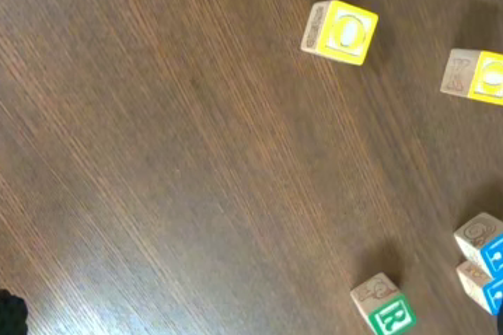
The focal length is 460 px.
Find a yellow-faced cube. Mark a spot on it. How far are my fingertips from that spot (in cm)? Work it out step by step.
Where the fingertips would meet: at (244, 314), depth ≈ 9.5 cm
Yellow-faced cube: at (339, 28), depth ≈ 25.9 cm
Forward = object depth - fingertip depth = 25.9 - 9.5 = 16.4 cm
Right of the fingertips ≈ 5.3 cm
Down from the fingertips ≈ -10.5 cm
Total distance = √(forward² + right² + down²) = √(16.4² + 5.3² + (-10.5)²) = 20.2 cm
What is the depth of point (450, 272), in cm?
35.9
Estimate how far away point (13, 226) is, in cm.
28.1
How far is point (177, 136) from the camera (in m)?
0.288
